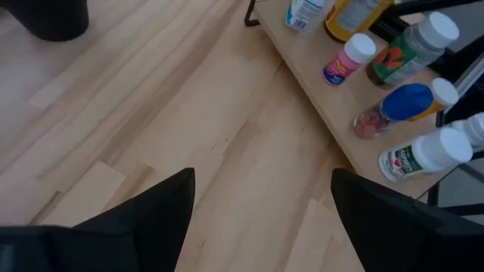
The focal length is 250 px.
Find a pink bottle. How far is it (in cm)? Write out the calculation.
Location: (357, 52)
Endpoints: (340, 51), (357, 69)
Apparent size = sqrt((357 - 340)**2 + (69 - 51)**2) = 25 px
True size ~ 3.6 cm
Distance = focal length * true size / apparent size = 250 * 3.6 / 25 = 36.0 cm
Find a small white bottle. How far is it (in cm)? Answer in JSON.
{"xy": [437, 150], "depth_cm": 28.7}
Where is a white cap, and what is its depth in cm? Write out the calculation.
Location: (437, 27)
Endpoints: (427, 17), (449, 43)
Apparent size = sqrt((449 - 427)**2 + (43 - 17)**2) = 34 px
True size ~ 4.7 cm
Distance = focal length * true size / apparent size = 250 * 4.7 / 34 = 34.6 cm
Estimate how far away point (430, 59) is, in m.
0.353
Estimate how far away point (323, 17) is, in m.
0.461
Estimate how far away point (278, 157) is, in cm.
37.3
